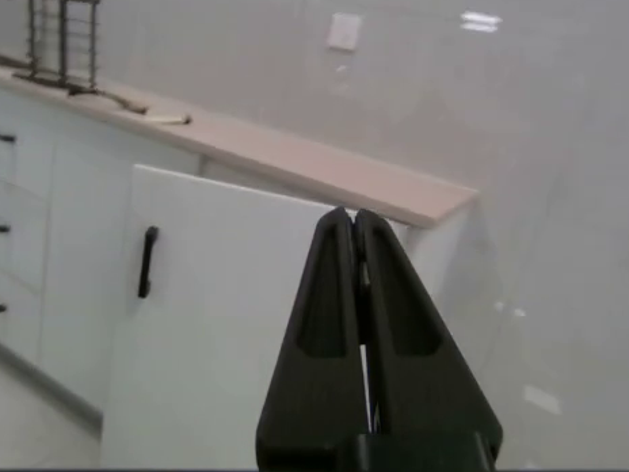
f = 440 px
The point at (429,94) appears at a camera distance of 119.1 cm.
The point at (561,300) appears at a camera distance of 113.2 cm.
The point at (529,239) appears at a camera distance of 114.1 cm.
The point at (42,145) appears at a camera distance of 106.3 cm.
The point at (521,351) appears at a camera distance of 121.0 cm.
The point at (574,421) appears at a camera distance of 117.7 cm.
